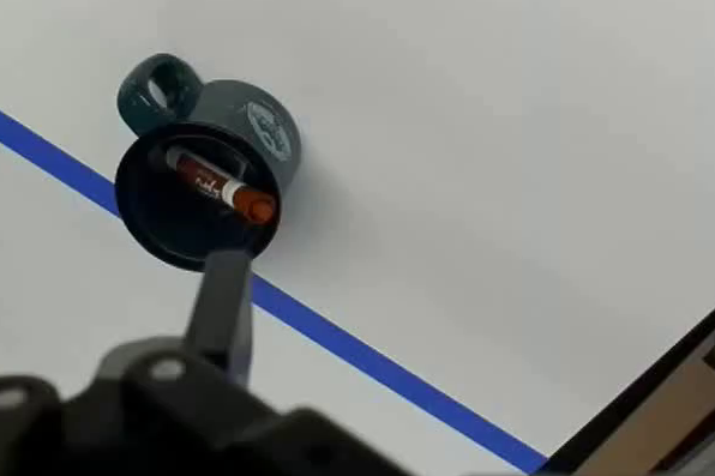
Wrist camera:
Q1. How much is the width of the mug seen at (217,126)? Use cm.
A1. About 9.7cm.

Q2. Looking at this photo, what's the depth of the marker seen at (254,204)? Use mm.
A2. About 519mm.

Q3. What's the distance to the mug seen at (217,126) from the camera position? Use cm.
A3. About 52.0cm.

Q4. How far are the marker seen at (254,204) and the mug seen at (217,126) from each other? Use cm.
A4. About 5.1cm.

